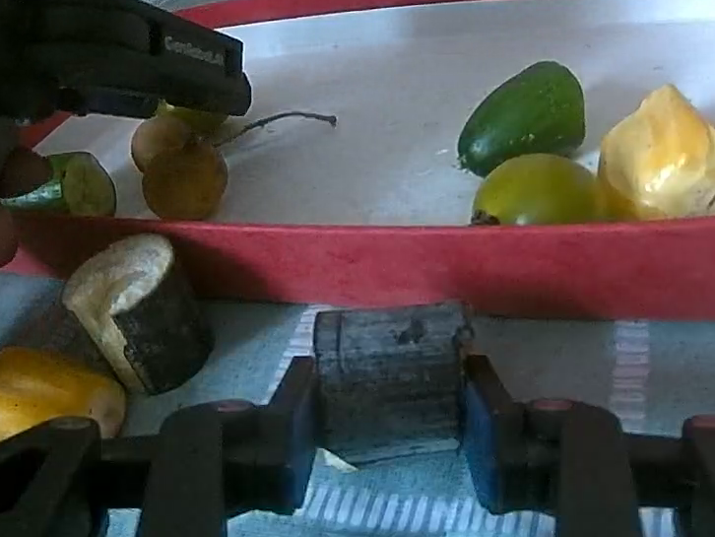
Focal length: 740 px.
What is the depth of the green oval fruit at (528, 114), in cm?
23.5
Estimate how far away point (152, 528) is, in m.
0.065
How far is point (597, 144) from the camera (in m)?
0.244
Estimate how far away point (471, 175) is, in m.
0.249
